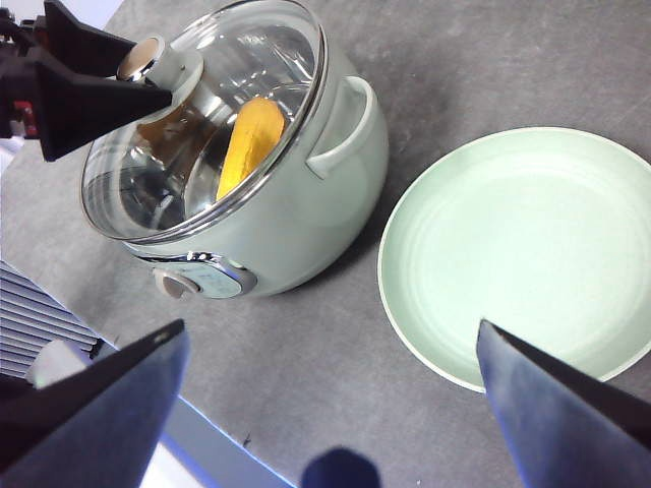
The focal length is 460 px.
Query: How far back from the lens is the corn at x=252, y=142 in m?
Result: around 0.408 m
Query: How far vertically does the corn at x=252, y=142 sit from the gripper's forward line, in the gripper's own frame in m?
Result: 0.008 m up
Query: In which lateral direction, left or right, does the corn at x=252, y=142 sit relative to the gripper?
Result: left
